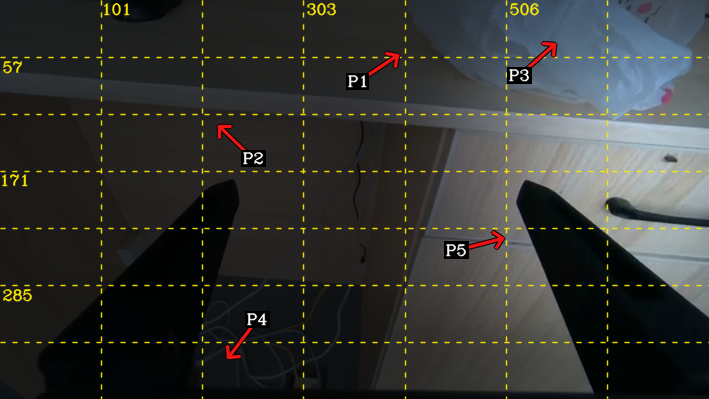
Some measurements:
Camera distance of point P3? Around 247 millimeters
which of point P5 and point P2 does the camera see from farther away Point P2
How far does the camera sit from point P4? Around 1091 millimeters
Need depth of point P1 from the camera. Around 351 millimeters
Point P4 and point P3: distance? Around 1139 millimeters
